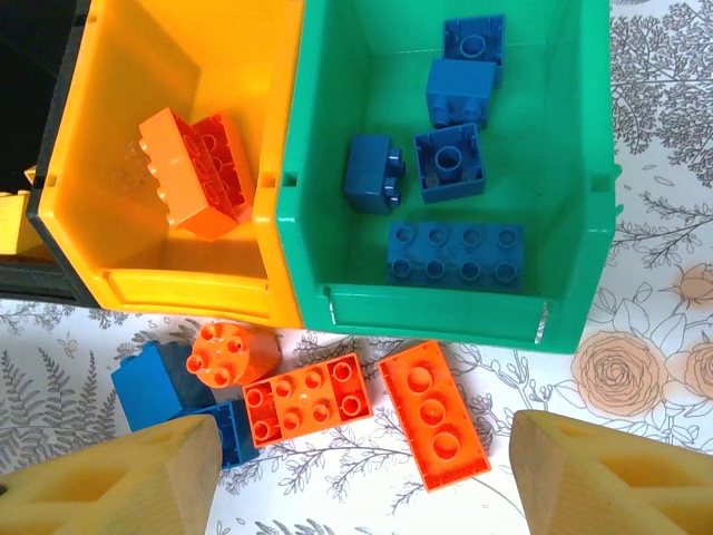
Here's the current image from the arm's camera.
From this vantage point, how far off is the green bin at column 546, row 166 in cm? 21.5
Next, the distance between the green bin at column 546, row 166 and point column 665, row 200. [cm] 5.9
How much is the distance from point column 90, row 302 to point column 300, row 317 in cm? 12.6
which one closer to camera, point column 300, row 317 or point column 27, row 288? point column 300, row 317
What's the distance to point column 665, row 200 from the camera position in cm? 21.0
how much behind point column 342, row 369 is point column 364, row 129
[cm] 3.6
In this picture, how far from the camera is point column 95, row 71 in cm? 21.6
